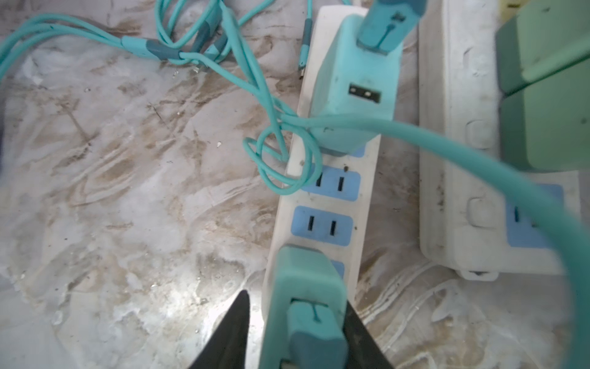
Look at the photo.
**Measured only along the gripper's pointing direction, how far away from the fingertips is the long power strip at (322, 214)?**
~3.3 centimetres.

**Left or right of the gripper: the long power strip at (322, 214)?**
Right.

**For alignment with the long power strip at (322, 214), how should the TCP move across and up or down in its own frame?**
1.7 centimetres right, 2.2 centimetres up.

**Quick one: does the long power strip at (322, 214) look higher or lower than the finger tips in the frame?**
Higher.

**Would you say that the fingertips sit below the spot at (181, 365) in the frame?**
No.

